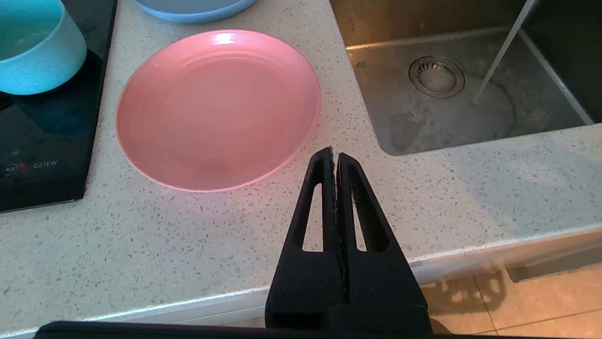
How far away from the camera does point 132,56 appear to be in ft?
1.227

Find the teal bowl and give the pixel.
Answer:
(35, 47)

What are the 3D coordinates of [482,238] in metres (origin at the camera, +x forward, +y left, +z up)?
(0.269, -0.163, -0.058)

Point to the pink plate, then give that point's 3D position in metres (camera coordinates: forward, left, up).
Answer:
[218,108], at (0.344, 0.091, 0.072)

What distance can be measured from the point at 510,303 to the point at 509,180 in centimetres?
88.4

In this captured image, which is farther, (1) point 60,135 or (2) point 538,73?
(2) point 538,73

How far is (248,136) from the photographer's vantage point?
1.062 ft

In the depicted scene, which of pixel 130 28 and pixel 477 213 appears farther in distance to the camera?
pixel 130 28

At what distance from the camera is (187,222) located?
28.2 cm

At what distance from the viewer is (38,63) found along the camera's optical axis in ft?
1.038

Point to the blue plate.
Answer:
(193, 5)

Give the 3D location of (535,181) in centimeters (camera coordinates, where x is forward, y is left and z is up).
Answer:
(29.3, -22.9, -0.9)

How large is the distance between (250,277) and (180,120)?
0.613ft

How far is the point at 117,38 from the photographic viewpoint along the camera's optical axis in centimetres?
38.7

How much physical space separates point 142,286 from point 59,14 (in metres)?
0.333

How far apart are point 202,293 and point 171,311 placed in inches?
1.36

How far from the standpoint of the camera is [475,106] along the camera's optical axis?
1.905ft

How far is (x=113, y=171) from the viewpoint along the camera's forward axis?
307mm

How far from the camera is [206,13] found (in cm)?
37.9

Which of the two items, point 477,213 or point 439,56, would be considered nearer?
point 477,213
